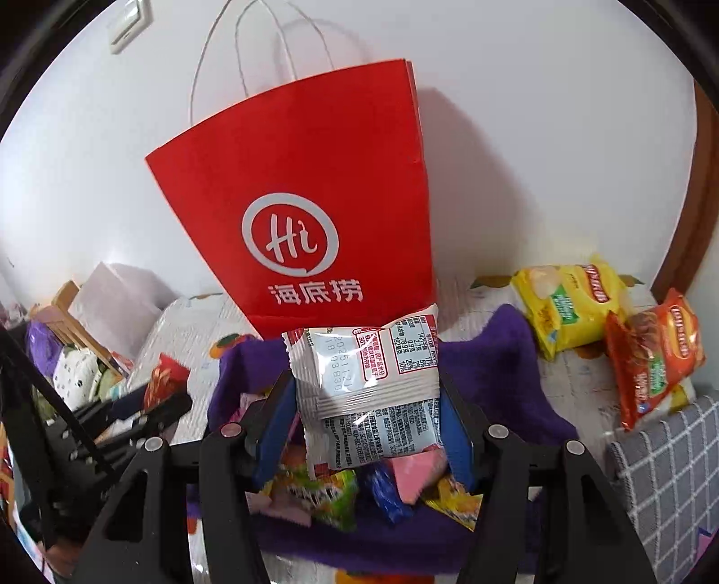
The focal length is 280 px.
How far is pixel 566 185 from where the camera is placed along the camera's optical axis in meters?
0.249

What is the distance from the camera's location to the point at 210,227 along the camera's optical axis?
21.4cm

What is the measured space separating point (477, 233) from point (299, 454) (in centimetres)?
31.3

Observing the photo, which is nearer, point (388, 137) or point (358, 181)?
point (388, 137)

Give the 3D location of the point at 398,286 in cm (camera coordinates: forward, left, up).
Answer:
(24.4, -3.0, 1.7)

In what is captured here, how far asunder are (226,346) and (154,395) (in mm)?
201

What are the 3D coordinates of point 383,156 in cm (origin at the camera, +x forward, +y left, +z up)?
(15.9, -1.2, 9.6)

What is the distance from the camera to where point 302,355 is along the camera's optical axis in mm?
119

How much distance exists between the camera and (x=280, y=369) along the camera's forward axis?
0.298 metres

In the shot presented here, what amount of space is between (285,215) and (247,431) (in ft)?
0.548

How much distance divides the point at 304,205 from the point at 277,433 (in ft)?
0.525

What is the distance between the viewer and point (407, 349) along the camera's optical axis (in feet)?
0.374

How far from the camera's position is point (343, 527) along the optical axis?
167 millimetres

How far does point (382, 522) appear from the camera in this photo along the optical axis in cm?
18.2

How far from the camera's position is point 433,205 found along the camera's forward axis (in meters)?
0.305

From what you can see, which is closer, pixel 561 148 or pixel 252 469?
pixel 252 469

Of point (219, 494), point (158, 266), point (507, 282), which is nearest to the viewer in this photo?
point (219, 494)

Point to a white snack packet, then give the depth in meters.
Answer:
(366,382), 0.110 meters
